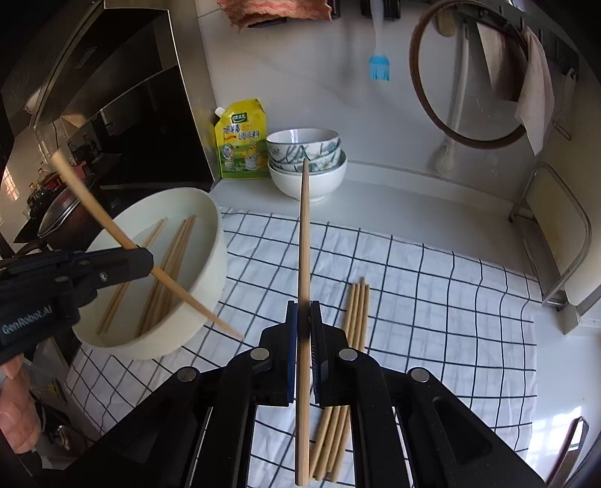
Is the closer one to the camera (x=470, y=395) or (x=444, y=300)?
(x=470, y=395)

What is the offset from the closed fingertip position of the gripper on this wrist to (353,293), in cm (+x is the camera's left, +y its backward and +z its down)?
(-6.3, -14.8, 1.0)

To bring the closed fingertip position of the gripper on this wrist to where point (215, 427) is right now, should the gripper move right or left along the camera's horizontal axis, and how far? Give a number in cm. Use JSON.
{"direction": "left", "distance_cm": 2.4}

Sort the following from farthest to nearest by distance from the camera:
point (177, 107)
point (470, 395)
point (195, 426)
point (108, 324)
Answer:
1. point (177, 107)
2. point (108, 324)
3. point (470, 395)
4. point (195, 426)

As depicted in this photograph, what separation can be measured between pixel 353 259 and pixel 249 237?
16.2cm

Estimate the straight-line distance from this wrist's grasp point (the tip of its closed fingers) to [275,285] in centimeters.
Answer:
17.4

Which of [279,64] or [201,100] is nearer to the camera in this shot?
[279,64]

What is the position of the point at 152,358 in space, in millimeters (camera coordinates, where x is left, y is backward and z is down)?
(186, -223, 127)

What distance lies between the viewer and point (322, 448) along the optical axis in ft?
0.550

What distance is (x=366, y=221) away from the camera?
36.9 centimetres

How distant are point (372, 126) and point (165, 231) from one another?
0.416 metres

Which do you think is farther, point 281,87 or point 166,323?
point 281,87

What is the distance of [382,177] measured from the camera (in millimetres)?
418

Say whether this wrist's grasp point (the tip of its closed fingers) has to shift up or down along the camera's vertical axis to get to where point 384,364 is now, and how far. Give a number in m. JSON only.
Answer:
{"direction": "down", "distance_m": 0.082}

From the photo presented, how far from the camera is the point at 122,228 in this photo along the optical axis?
338mm

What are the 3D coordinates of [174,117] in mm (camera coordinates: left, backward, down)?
(263, -361, -287)

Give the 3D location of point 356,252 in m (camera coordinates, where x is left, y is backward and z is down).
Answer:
(-0.075, -0.313, -0.005)

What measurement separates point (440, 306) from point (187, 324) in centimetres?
30.4

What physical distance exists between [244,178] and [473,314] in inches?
19.70

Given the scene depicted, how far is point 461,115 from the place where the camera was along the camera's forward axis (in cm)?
26.3

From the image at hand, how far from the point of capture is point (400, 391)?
0.211 ft

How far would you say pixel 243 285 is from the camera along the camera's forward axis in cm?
30.5

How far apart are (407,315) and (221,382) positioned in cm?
24.9

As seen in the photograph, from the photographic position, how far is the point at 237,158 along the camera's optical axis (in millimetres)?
458

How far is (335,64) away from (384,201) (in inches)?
10.46

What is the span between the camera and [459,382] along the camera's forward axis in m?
0.189

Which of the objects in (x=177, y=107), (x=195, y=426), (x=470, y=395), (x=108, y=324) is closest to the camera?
(x=195, y=426)
